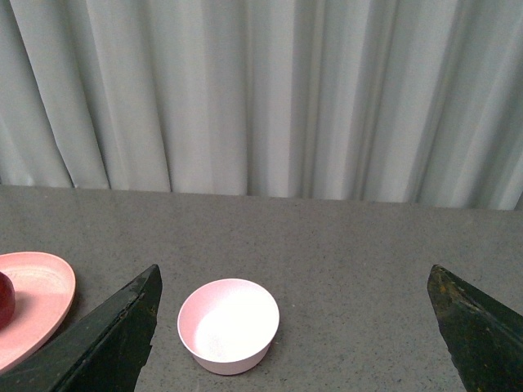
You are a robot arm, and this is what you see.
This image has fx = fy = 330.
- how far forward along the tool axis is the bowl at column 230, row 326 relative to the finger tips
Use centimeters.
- 21.1 cm
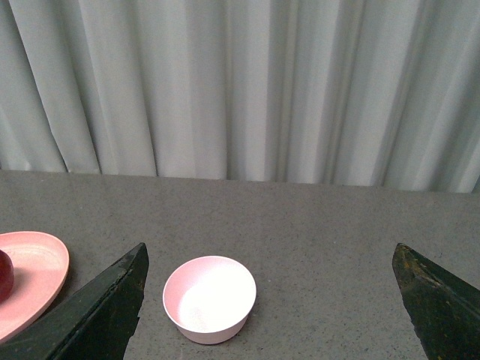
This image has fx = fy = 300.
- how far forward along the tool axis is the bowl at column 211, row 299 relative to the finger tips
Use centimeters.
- 21.1 cm
